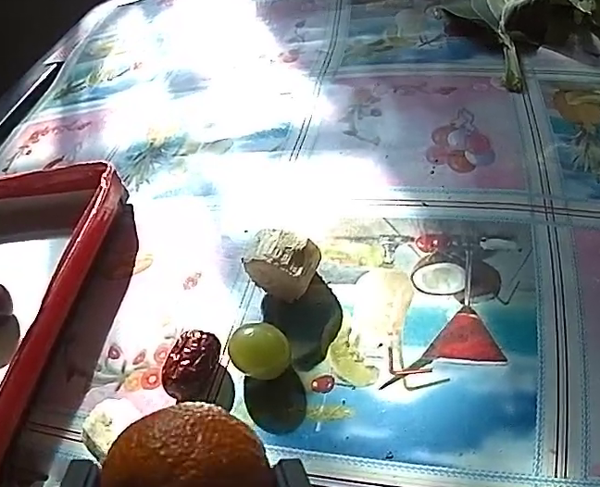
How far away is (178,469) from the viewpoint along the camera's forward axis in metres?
0.096

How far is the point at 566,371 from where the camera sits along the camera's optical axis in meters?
0.206

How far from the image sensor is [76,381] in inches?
9.89

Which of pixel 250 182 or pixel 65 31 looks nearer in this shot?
pixel 250 182

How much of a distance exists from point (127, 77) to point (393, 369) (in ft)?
1.291

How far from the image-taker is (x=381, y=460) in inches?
7.73

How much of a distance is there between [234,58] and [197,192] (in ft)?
0.588

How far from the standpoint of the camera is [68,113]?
476 millimetres

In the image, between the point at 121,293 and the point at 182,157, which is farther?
the point at 182,157

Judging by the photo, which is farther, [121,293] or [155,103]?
[155,103]

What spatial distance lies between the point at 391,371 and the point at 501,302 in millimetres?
59

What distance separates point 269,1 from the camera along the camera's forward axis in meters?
0.516

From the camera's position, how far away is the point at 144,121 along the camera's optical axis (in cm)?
42.2

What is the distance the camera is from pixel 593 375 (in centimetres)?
20.2

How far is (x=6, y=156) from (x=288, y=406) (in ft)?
1.220

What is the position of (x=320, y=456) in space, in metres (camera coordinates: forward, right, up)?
(0.202, 0.010, -0.078)

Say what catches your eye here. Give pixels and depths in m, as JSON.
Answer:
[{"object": "red date", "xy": [189, 361], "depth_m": 0.225}, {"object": "green grape", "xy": [257, 350], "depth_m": 0.223}, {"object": "tray", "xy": [38, 325], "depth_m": 0.243}]

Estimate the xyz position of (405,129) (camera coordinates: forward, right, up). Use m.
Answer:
(0.338, 0.065, 0.070)
